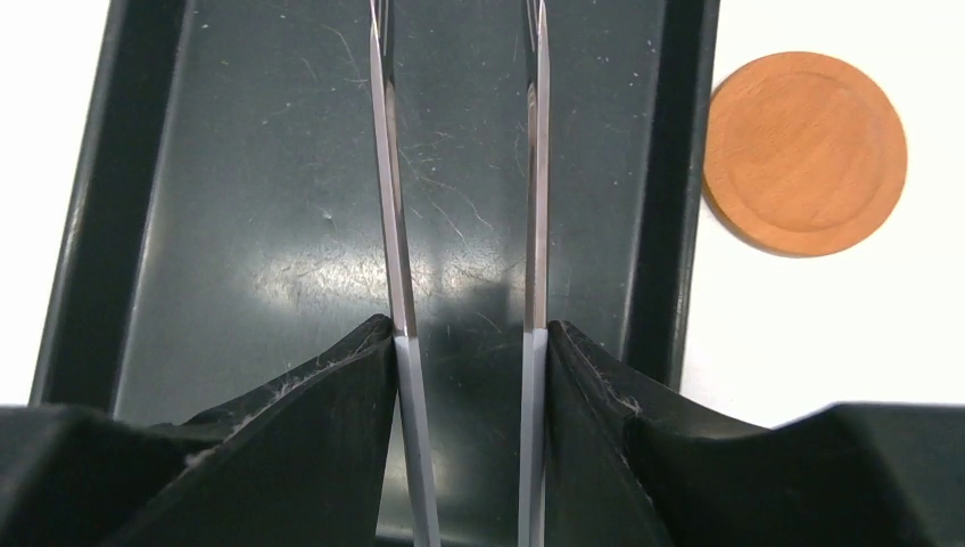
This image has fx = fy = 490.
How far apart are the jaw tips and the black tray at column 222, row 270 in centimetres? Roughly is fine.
roughly 12 cm

